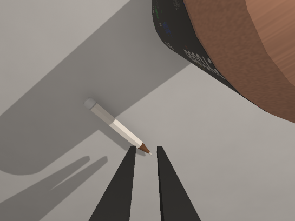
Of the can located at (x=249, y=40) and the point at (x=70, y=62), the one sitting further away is the point at (x=70, y=62).
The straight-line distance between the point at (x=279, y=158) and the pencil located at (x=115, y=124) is 7.7 inches.
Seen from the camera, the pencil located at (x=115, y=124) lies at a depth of 6.0 inches.
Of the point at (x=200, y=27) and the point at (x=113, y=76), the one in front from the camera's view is the point at (x=200, y=27).
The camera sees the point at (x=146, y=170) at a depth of 7.6 inches.
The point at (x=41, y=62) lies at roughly 5.4 inches from the camera.
